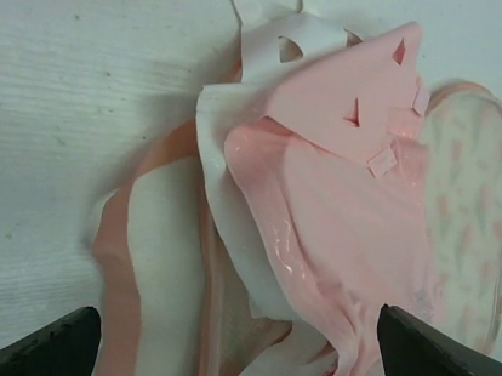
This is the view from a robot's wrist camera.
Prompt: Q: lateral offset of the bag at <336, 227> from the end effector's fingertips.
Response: Right 1.8 inches.

